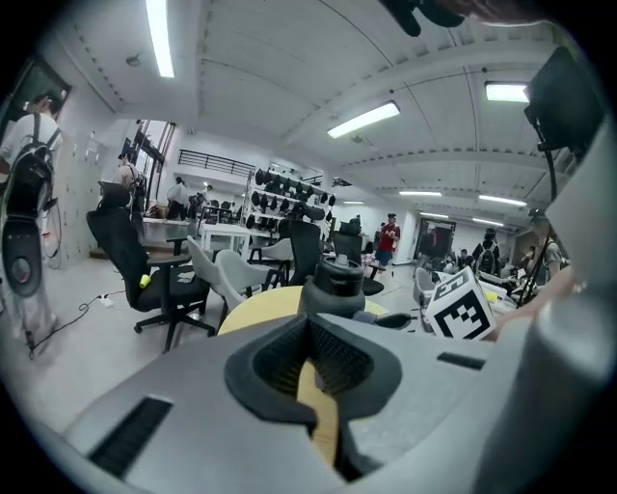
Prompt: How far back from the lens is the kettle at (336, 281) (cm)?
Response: It's 24.7 cm away.

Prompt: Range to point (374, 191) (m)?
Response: About 5.110 m.

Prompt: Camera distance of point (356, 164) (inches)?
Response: Estimated at 149.3 in.

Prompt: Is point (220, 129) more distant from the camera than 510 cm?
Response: No.

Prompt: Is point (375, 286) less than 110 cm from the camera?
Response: No.

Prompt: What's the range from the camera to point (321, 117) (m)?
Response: The camera is 1.899 m from point (321, 117).

